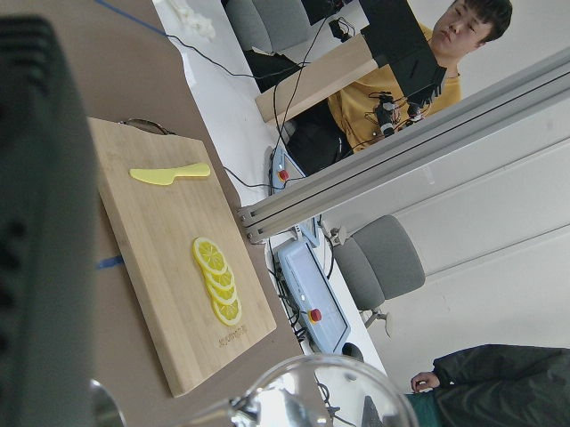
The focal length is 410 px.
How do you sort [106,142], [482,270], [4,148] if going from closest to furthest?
[4,148] → [106,142] → [482,270]

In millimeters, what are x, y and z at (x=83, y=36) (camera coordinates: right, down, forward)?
(-275, -238, 557)

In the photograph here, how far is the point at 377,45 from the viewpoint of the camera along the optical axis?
3.982 feet

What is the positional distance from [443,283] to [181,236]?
2.216 metres

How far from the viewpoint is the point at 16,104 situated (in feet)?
0.210

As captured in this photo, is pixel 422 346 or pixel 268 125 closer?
pixel 268 125

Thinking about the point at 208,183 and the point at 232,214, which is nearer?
the point at 208,183

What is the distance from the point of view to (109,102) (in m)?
0.548

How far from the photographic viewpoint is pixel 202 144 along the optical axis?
680mm

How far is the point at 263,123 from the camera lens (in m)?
1.341

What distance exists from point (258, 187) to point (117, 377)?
0.754 m

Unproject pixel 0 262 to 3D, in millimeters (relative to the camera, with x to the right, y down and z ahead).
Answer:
(-42, 7, 60)

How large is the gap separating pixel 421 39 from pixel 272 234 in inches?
32.13

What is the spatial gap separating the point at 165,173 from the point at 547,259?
2331mm

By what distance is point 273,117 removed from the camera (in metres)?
1.354

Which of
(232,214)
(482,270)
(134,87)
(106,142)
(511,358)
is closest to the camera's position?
(106,142)

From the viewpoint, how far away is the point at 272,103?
1346 millimetres

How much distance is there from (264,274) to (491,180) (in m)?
1.999

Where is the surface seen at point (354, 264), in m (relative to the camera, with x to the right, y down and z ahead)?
(0.355, 0.275, 2.150)

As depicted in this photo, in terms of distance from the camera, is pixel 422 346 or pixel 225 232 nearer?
pixel 225 232

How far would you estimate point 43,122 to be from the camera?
6.5cm

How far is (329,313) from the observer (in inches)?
42.22

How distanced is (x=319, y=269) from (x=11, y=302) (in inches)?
43.25
